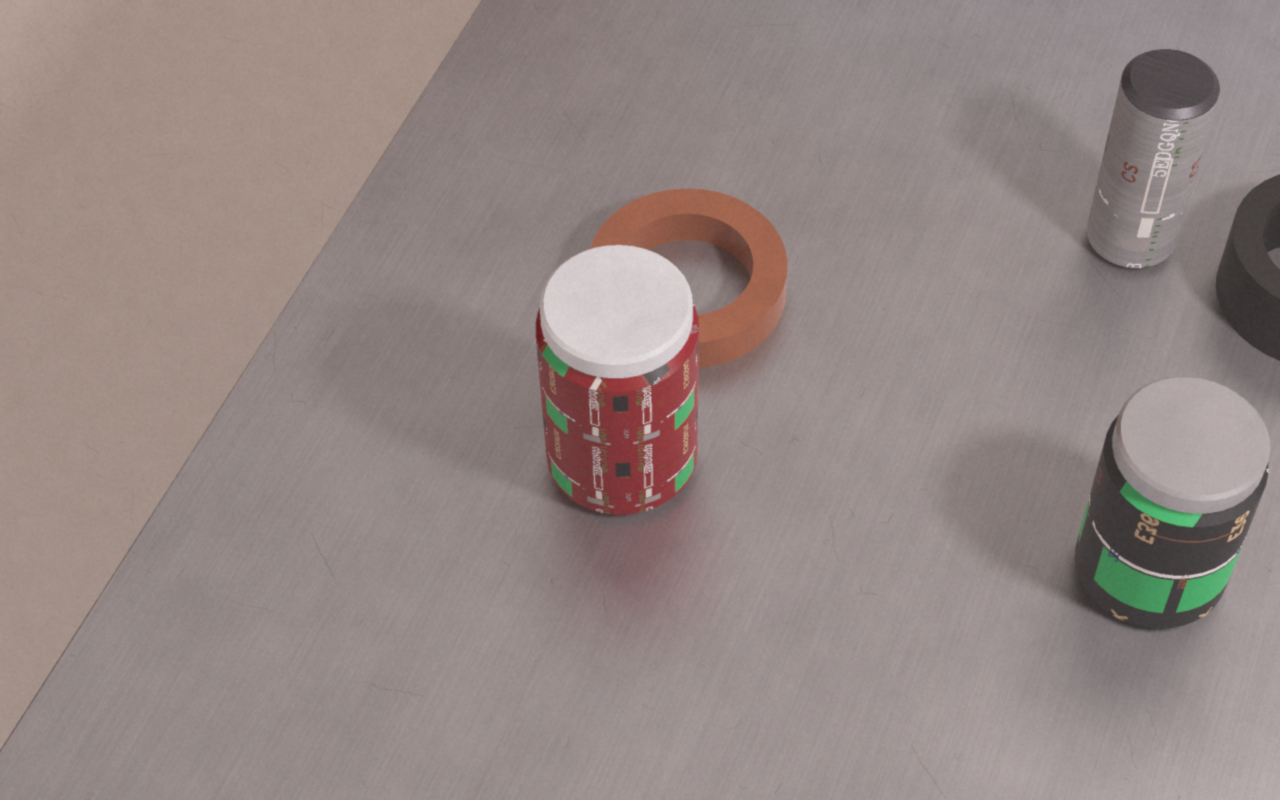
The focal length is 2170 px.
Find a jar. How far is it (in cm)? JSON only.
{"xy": [1172, 501], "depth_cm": 103.8}
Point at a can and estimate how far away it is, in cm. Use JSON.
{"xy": [1151, 157], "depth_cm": 119.2}
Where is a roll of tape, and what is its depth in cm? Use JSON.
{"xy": [727, 233], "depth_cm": 127.3}
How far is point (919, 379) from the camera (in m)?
1.227
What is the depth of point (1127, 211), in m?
1.231
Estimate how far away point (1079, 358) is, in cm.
123.4
